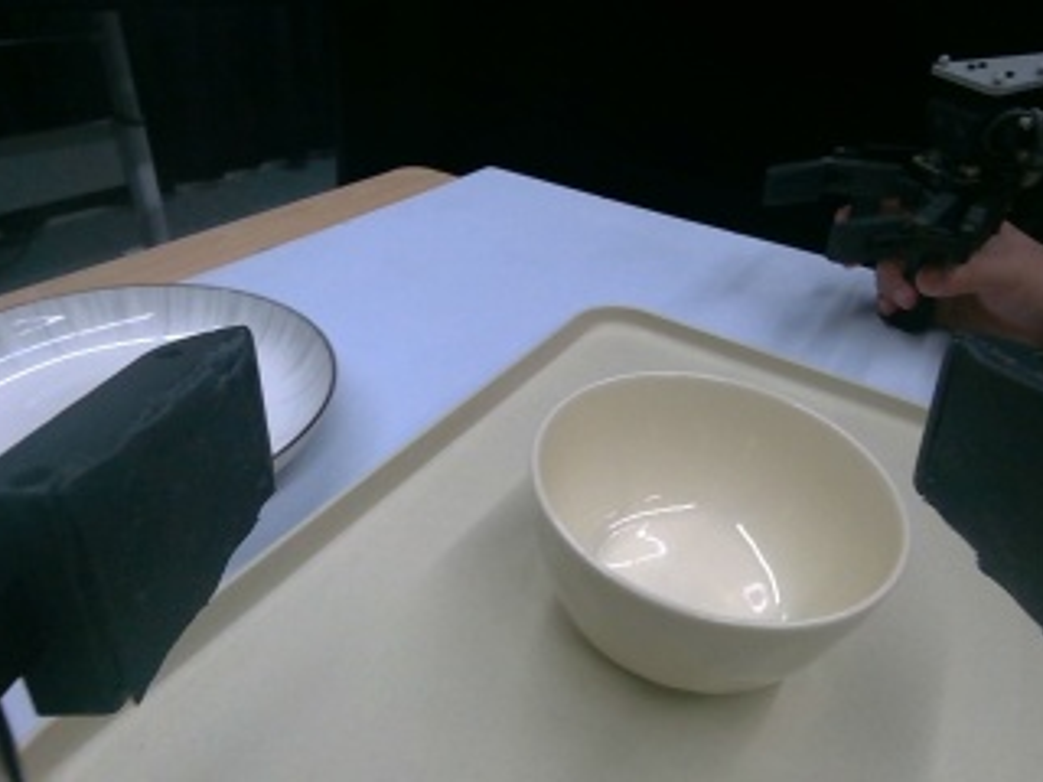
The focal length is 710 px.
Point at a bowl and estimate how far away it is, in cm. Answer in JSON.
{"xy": [718, 522], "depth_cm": 28.8}
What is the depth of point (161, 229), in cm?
173.0
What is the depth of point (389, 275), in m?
0.48
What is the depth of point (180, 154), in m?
2.20
